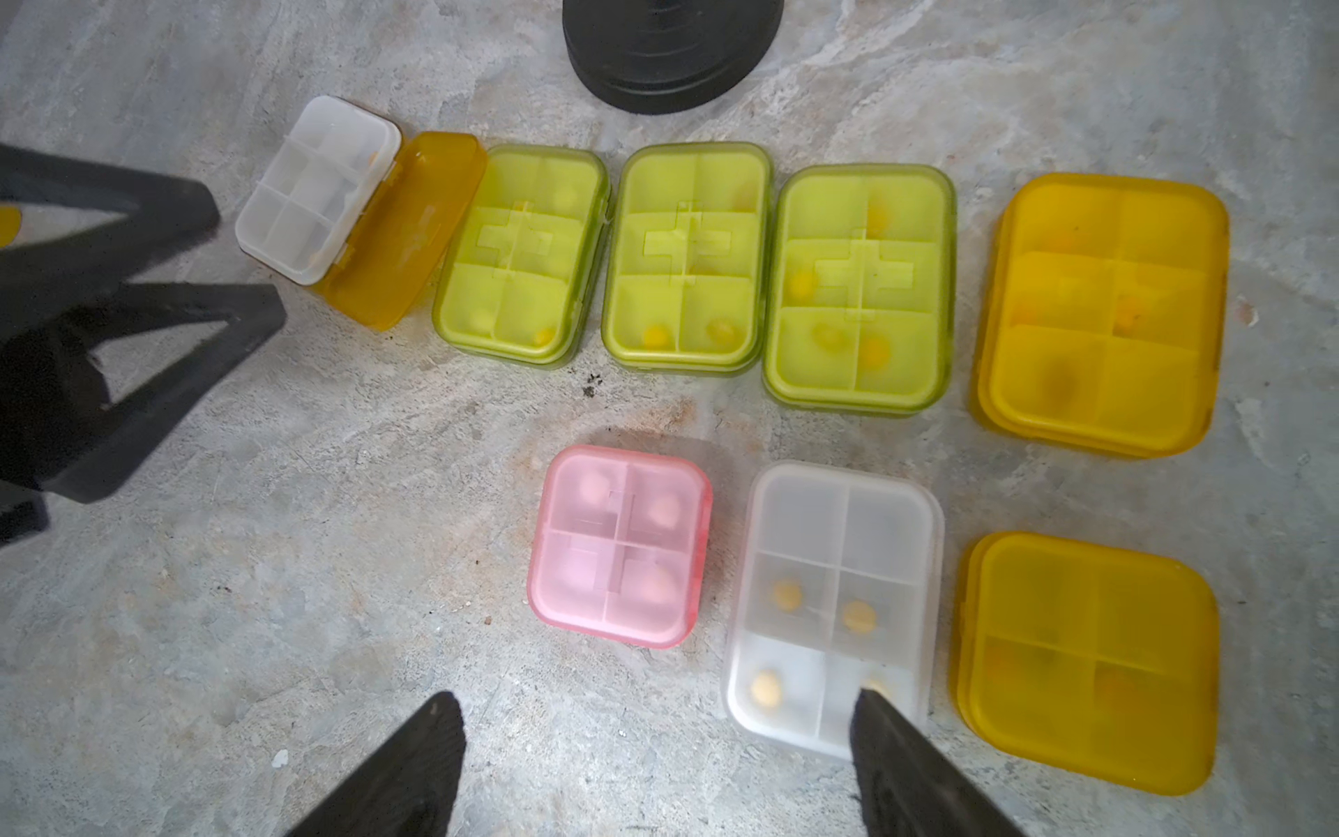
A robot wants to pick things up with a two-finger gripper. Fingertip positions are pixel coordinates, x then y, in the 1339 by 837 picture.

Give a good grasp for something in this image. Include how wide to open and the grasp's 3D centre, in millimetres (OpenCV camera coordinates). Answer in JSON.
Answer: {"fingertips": [[613, 651], [649, 439]], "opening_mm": 86, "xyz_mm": [-7, 40, 206]}

